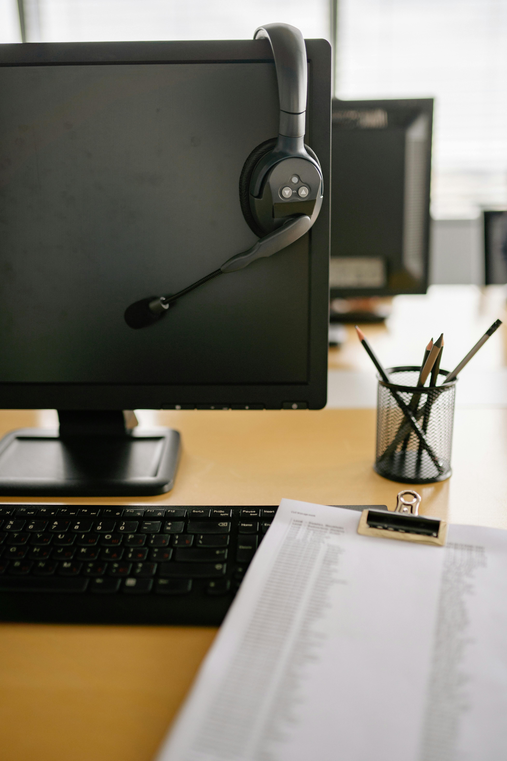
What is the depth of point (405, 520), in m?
0.48
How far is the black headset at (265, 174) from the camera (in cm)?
61.2
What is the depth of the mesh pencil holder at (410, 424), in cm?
65.5
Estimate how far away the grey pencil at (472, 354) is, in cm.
65.8
